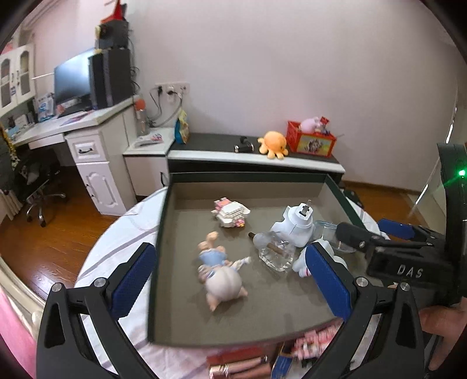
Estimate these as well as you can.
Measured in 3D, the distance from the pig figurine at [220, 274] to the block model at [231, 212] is 4 in.
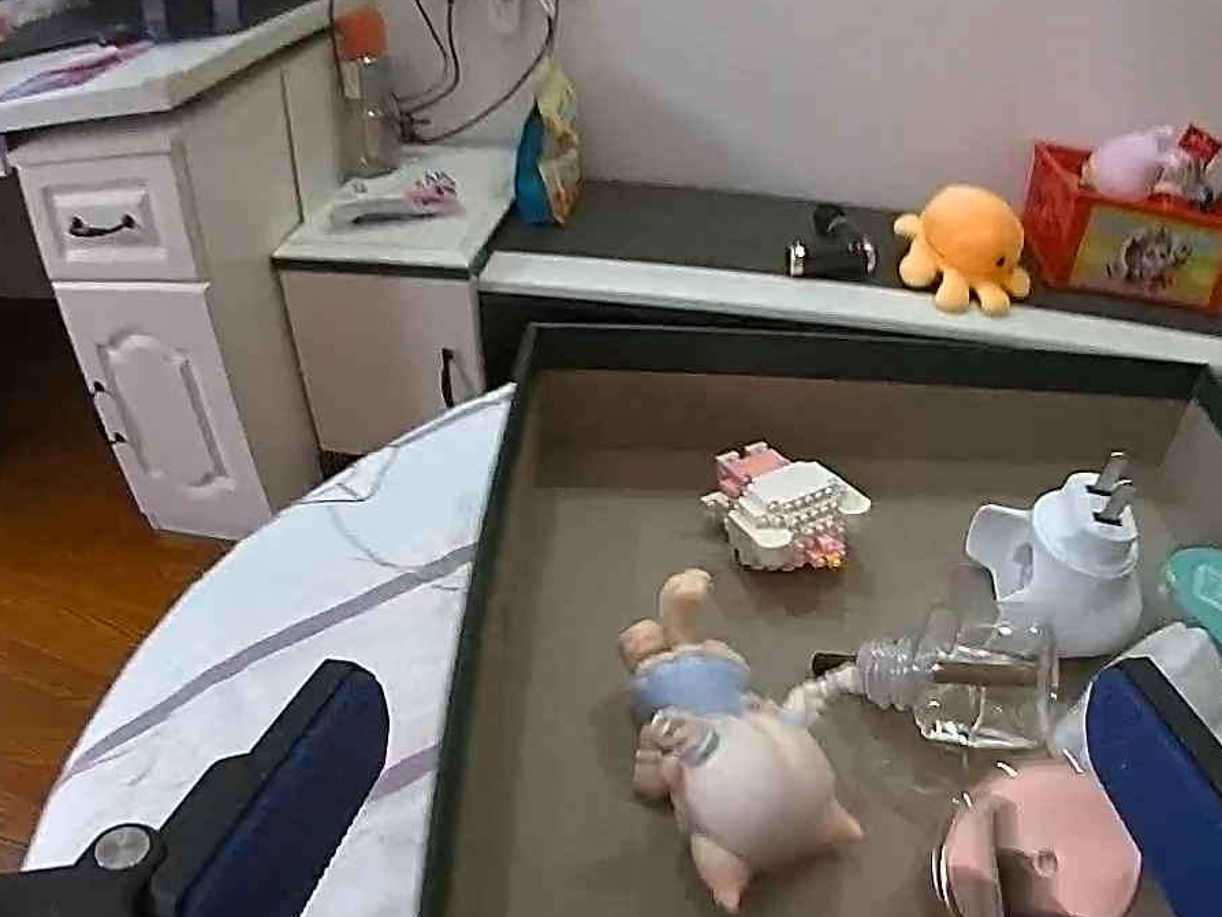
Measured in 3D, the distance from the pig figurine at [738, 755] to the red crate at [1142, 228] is 46 in.
